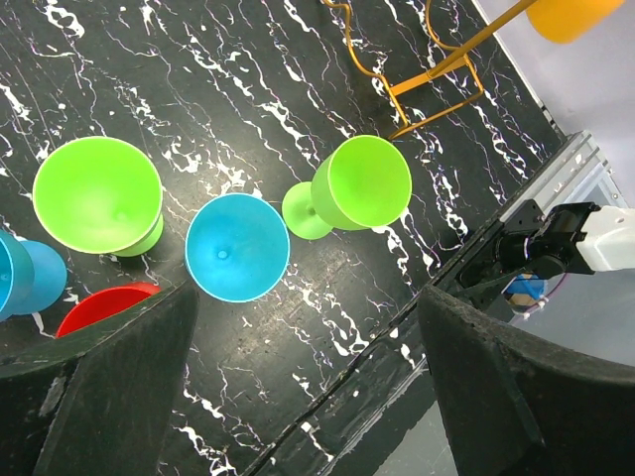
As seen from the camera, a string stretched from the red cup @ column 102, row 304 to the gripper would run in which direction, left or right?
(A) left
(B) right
B
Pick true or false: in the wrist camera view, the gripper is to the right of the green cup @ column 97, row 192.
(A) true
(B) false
A
